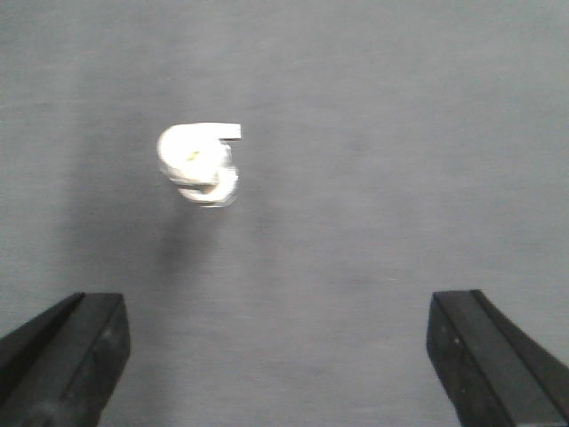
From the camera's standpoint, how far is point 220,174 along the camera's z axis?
0.304m

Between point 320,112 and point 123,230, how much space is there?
0.202 meters

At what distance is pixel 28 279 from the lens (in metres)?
0.359

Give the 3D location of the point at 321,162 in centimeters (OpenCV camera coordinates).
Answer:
(4.2, -2.8, 38.9)

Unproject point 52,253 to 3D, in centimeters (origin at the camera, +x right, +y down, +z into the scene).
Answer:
(-18.3, 4.9, 36.6)

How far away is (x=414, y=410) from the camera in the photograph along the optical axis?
334 mm

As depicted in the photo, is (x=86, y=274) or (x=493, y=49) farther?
(x=493, y=49)

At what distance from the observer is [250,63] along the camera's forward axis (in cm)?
41.6

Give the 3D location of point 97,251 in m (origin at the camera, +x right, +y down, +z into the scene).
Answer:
(-0.147, 0.047, 0.366)

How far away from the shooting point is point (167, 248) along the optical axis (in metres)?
0.369

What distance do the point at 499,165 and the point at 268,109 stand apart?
21.0 centimetres

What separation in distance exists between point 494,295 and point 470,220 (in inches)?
2.50

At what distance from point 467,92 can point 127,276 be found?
343mm

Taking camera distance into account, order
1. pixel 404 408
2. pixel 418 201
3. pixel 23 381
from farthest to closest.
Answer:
pixel 418 201 > pixel 404 408 > pixel 23 381

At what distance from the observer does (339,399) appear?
337 mm

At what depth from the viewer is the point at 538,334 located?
348 mm

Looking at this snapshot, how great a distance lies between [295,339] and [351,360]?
0.046 m

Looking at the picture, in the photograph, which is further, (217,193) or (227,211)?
(227,211)

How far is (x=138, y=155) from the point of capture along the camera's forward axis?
0.391m

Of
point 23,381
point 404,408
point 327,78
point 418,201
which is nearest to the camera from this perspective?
point 23,381

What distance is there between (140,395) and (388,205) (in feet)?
0.820

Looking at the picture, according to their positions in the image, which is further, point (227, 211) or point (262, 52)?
point (262, 52)

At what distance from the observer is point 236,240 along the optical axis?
0.370 metres
